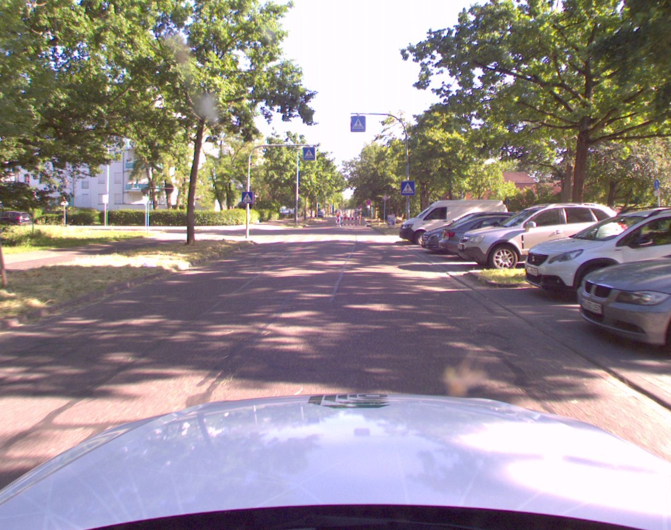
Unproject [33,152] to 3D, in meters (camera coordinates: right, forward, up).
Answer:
(-10.70, 16.91, 3.93)

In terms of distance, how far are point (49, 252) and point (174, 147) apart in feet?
42.3

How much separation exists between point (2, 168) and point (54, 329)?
42.8ft

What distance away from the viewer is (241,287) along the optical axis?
392 inches

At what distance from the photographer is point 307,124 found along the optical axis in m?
21.2

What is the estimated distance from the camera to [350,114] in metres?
24.7

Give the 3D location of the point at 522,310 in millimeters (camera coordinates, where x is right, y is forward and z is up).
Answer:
(2856, 7460, -665)

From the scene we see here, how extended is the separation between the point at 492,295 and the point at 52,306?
7561mm

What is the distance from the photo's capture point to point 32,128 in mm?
8101

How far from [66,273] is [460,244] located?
981 centimetres

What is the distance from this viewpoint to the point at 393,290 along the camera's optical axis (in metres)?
9.41

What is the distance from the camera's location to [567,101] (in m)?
20.3

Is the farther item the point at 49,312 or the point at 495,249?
the point at 495,249

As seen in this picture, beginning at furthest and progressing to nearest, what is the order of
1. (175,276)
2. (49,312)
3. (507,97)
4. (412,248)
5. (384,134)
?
(384,134) > (412,248) > (507,97) > (175,276) > (49,312)

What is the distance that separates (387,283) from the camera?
1025 cm

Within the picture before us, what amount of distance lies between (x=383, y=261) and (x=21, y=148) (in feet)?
44.5

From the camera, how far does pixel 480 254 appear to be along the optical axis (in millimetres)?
12686

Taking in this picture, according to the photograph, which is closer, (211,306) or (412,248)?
(211,306)

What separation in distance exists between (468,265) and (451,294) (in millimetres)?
4935

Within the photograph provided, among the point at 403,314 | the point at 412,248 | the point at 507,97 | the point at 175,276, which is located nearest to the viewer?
the point at 403,314

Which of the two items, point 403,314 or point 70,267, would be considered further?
point 70,267

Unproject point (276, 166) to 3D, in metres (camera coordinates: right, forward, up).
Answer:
(-7.50, 60.31, 12.34)

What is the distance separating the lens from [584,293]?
6082mm
